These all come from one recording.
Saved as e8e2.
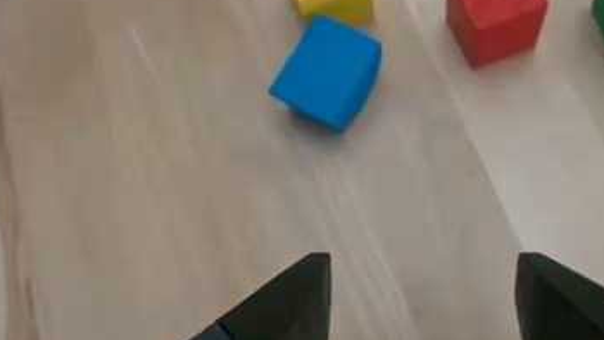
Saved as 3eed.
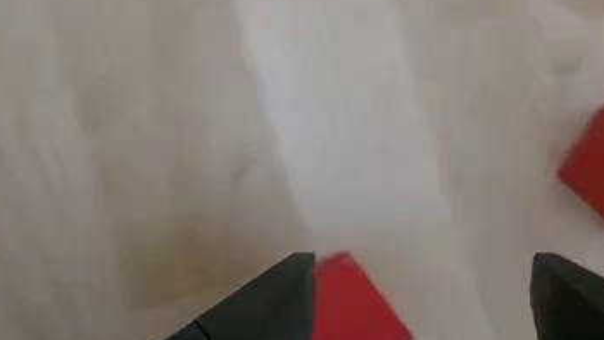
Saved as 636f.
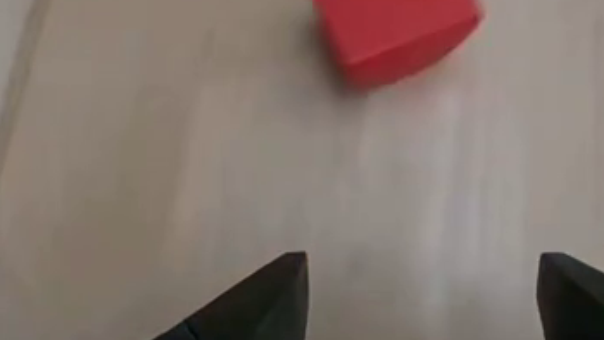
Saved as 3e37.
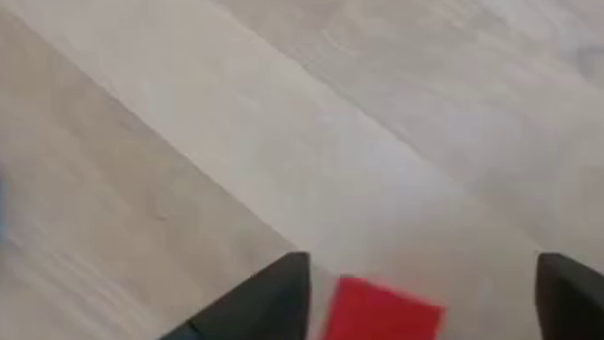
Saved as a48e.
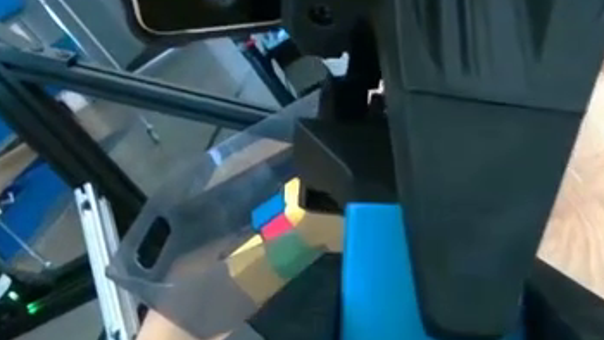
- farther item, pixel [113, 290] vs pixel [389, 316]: pixel [113, 290]
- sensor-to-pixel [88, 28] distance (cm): 471
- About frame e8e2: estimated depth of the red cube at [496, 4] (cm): 20
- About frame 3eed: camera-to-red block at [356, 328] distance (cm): 14
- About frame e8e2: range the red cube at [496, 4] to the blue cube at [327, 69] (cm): 7
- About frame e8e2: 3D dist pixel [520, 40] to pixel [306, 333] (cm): 17
